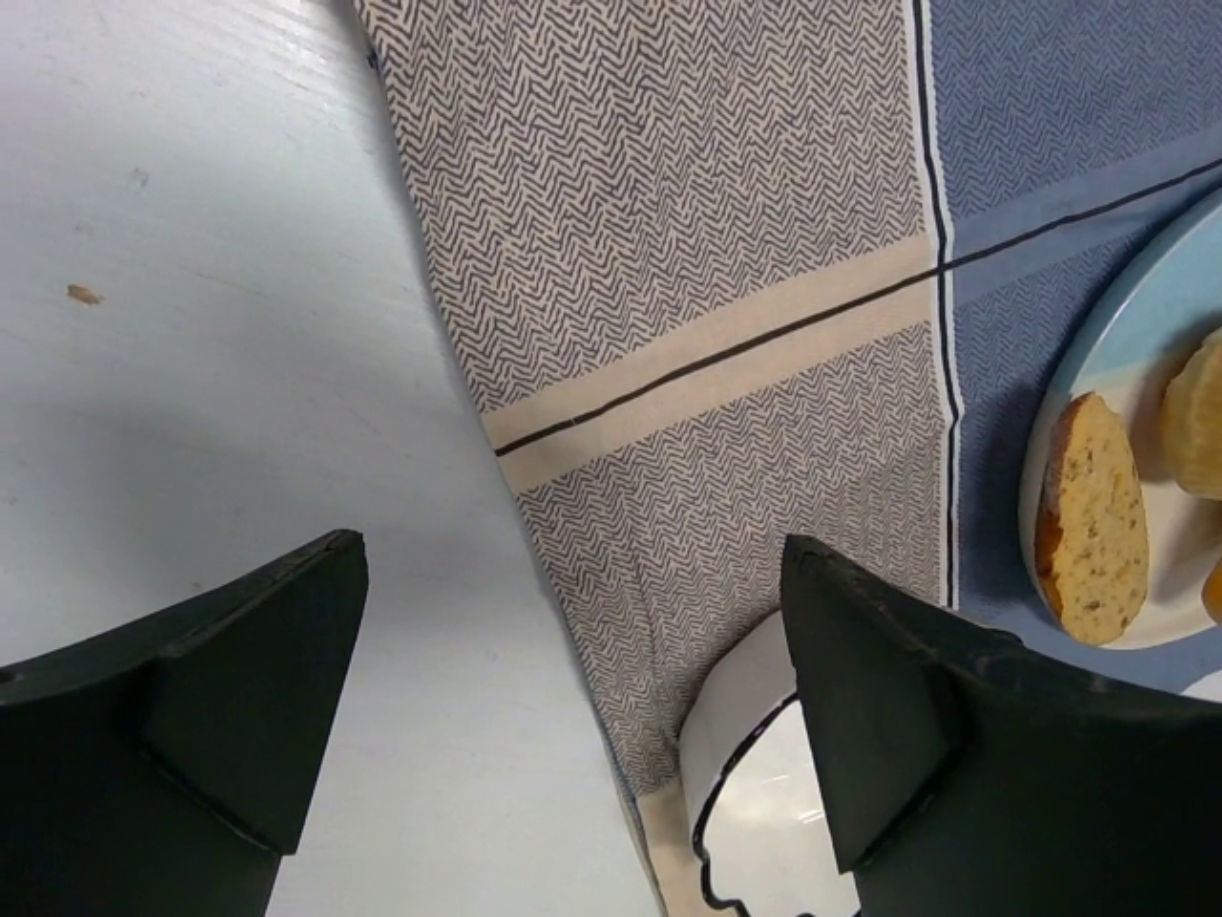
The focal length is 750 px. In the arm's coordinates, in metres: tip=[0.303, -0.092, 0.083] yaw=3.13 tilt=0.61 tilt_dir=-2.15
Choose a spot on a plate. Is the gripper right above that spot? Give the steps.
Plate: at (1159, 306)
Spot straight below the gripper: (496, 442)
Offset right in the picture ≈ 0.235 m
Offset up in the picture ≈ 0.026 m
Picture right, in the arm's axes = (cos(yaw), sin(yaw)) = (cos(3.13), sin(3.13)) = (-1.000, 0.012)
Picture up, in the arm's axes = (-sin(yaw), cos(yaw)) = (-0.012, -1.000)
Move = offset right * picture right + offset up * picture up = 0.235 * (-1.000, 0.012) + 0.026 * (-0.012, -1.000) = (-0.235, -0.023) m
New position = tip + move = (0.303, -0.092) + (-0.235, -0.023) = (0.068, -0.115) m
Length of the move = sqrt((-0.235)^2 + (-0.023)^2) = 0.236 m
Lined up (within 0.02 m)? 0.236 >= 0.02, so no
